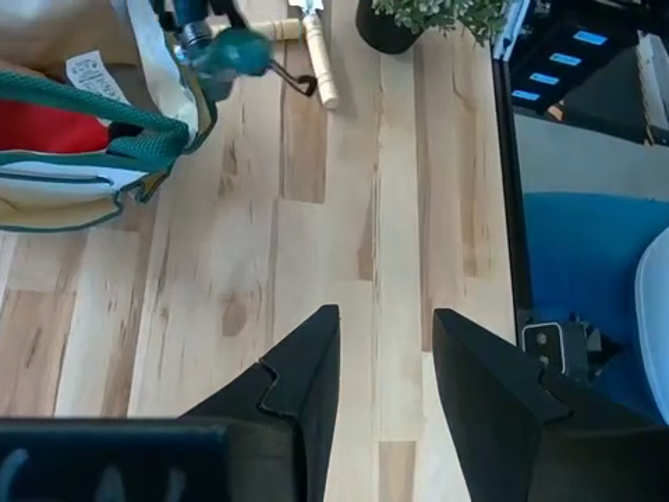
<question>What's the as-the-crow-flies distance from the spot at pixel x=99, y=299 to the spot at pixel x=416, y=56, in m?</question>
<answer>0.374 metres</answer>
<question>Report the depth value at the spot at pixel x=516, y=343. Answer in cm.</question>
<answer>40.5 centimetres</answer>
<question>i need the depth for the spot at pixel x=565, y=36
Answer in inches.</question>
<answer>23.4 inches</answer>
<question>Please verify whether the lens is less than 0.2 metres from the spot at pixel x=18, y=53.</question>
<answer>No</answer>
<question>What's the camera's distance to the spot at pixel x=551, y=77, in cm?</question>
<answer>66.9 centimetres</answer>
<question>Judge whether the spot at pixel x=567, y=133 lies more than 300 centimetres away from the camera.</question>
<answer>No</answer>
